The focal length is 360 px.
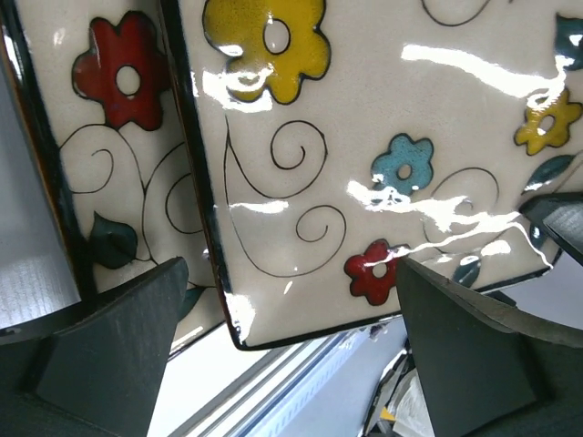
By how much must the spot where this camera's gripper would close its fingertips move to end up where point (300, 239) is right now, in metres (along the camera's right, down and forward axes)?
(0.005, -0.010, 0.022)

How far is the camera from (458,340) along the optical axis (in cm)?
9.3

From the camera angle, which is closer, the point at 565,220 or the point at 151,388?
the point at 151,388

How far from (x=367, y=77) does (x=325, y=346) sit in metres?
0.334

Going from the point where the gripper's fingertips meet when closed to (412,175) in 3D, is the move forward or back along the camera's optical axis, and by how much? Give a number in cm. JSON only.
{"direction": "forward", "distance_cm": 2.4}

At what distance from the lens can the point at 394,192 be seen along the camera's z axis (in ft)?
0.576

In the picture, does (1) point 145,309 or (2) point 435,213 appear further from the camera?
(2) point 435,213

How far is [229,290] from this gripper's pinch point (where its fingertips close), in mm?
37

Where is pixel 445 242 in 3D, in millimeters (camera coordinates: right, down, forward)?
(86, 10, 201)

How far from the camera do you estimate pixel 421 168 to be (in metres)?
0.173

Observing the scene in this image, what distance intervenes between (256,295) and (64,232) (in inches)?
3.53

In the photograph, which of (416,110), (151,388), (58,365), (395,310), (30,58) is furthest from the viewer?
(395,310)

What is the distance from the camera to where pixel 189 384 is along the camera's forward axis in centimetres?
23.0

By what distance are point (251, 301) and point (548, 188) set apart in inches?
6.95

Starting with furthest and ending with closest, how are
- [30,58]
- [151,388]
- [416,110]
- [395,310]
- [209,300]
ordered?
[395,310], [209,300], [416,110], [151,388], [30,58]

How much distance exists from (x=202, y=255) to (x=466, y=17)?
6.15 inches

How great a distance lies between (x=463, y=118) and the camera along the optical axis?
0.547 feet

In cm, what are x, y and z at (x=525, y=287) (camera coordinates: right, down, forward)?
(46.9, 12.8, 71.7)

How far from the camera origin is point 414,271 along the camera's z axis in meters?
0.126

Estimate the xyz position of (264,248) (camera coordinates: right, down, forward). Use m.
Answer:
(-0.014, 0.012, 0.166)

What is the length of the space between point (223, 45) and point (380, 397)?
86.1 centimetres

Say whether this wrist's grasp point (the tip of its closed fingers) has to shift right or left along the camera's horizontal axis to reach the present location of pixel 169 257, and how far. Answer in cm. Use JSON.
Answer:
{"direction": "left", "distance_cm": 5.4}

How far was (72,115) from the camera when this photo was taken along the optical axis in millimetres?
105

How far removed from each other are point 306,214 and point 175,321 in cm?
7.2

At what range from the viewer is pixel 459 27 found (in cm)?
14.4

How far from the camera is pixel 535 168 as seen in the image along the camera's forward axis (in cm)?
19.2

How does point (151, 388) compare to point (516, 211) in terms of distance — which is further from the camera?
point (516, 211)
